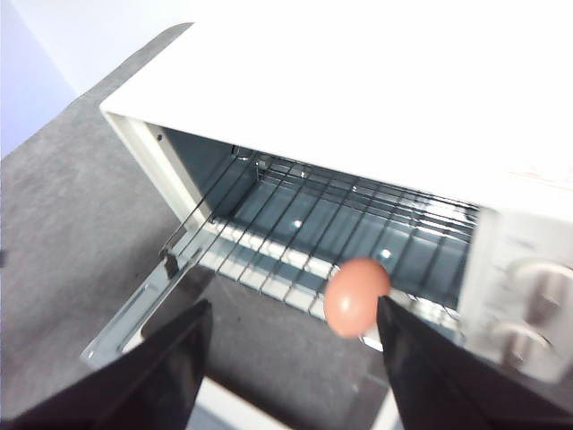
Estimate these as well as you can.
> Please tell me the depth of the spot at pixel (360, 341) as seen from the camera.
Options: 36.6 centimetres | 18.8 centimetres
36.6 centimetres
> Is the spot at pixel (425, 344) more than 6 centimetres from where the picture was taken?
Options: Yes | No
Yes
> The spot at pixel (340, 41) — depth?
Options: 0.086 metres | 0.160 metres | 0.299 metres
0.299 metres
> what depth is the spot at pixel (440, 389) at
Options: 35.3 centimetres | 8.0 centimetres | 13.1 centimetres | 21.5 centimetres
8.0 centimetres
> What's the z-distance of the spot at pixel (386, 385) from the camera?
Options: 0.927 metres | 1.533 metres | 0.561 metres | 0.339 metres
0.339 metres
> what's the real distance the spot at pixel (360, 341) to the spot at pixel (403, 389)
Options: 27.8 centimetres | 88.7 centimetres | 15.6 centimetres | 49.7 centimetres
27.8 centimetres
